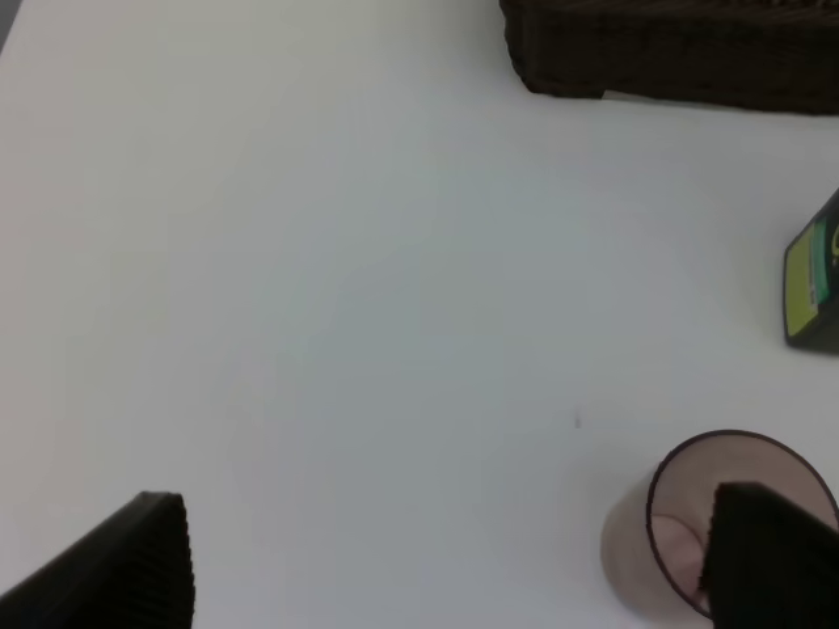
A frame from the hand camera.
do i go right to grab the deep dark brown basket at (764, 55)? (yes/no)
Yes
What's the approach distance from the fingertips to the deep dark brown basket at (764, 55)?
Roughly 12.8 inches.
